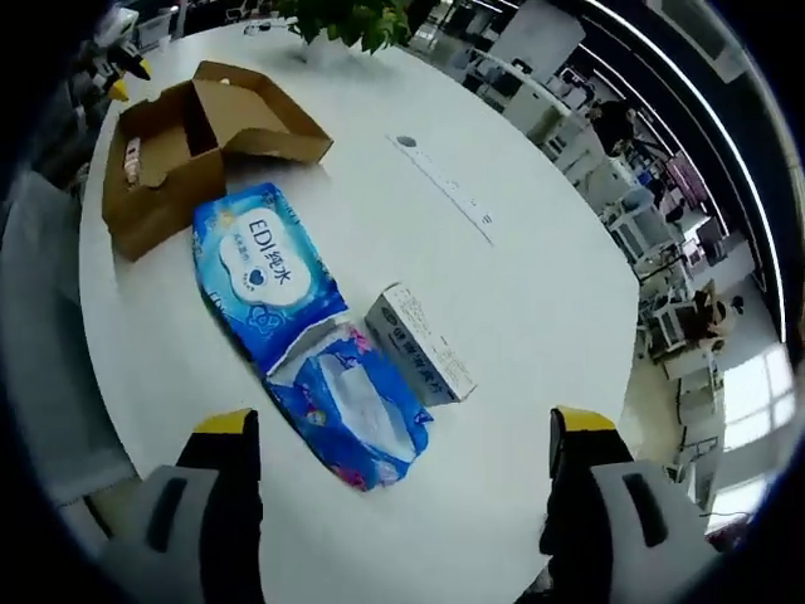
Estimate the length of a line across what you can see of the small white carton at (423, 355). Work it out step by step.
Actual size ≈ 11.5 cm
Endpoints: (378, 296), (458, 401)
Apparent size = √((458 − 378)² + (401 − 296)²) = 132 px
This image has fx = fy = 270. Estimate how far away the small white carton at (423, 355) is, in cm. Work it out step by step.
Distance = focal length × actual size / apparent size = 270 × 11.5 / 132 = 23.5 cm
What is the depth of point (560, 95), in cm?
303.2
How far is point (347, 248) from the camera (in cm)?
30.4
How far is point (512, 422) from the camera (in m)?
0.287
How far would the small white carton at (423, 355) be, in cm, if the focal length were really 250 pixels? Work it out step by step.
Distance = focal length × actual size / apparent size = 250 × 11.5 / 132 = 21.8 cm
